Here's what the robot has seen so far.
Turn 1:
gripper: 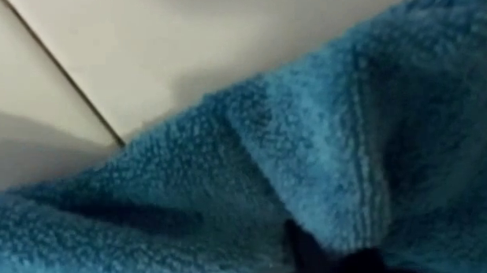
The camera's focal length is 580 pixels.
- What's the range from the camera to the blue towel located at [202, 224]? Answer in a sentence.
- I'd say 16.7 cm.
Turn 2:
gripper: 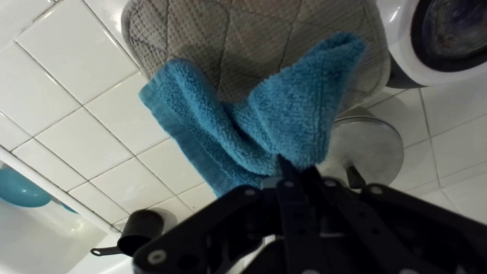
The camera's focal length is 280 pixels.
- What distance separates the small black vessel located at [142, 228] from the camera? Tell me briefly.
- 51.6 cm or so.
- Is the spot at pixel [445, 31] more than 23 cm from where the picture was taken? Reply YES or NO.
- YES
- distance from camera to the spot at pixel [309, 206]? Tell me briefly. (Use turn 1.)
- Depth: 15.1 cm.
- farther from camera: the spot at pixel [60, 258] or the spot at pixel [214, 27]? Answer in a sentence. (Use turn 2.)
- The spot at pixel [60, 258] lies farther out.
